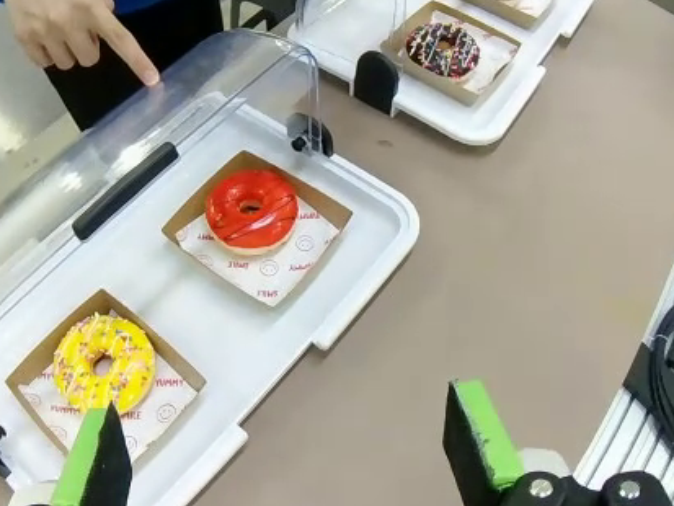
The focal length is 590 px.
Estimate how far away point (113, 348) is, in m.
0.505
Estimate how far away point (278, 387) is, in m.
0.513
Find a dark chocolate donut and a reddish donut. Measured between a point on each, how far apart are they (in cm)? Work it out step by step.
Dark chocolate donut: pixel (443, 48), depth: about 68.0 cm
Reddish donut: pixel (253, 206), depth: about 59.0 cm
Difference across the image: about 30.4 cm
Depth difference = 68.0 - 59.0 = 9.0 cm
Straight-line distance = sqrt(difference across the image^2 + depth difference^2) = sqrt(30.4^2 + 9.0^2) = 31.7 cm
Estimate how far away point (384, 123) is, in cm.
67.3
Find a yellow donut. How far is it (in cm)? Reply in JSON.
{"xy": [101, 337], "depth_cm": 51.1}
